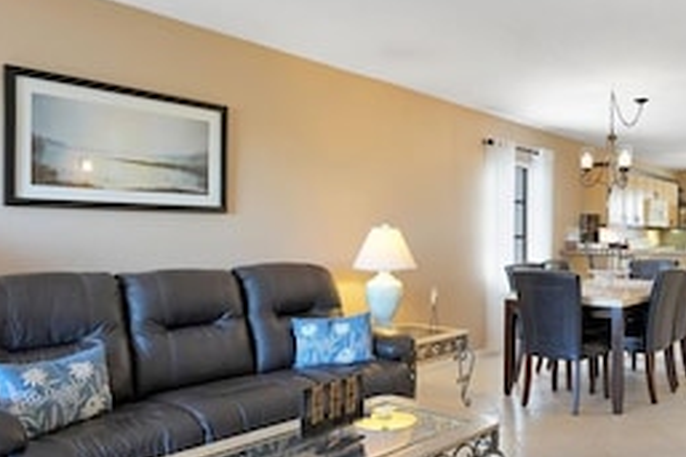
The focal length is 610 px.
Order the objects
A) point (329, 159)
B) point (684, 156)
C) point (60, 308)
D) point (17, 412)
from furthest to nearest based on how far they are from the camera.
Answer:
point (684, 156) → point (329, 159) → point (60, 308) → point (17, 412)

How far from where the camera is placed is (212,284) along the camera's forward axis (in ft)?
11.9

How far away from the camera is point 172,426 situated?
2.67 m

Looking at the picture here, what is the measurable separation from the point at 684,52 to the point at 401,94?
229 cm

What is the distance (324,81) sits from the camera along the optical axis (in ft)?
15.2

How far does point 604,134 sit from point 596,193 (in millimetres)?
1246

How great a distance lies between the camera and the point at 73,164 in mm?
3552

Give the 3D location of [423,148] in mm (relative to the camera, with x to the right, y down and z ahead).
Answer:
(767, -697, 5356)

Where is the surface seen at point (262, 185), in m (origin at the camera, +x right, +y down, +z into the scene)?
(-0.44, -0.27, 4.28)

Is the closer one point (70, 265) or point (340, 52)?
point (70, 265)

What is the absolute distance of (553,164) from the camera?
22.6 feet

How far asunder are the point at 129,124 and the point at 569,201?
5.29m

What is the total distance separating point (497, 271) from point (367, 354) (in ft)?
9.36

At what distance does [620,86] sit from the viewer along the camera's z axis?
4595 millimetres

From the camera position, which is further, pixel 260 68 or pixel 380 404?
pixel 260 68

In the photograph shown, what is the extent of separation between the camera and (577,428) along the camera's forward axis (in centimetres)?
347

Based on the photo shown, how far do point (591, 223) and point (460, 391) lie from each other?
406 cm

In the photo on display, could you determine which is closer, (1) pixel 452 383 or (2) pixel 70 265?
(2) pixel 70 265

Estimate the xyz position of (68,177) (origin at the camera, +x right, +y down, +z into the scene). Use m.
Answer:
(-1.28, -0.25, 3.54)

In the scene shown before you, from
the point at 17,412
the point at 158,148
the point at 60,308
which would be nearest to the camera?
the point at 17,412

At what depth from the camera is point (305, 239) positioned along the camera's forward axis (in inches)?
177

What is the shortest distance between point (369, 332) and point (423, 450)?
1.52 meters

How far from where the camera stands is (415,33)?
3787 mm
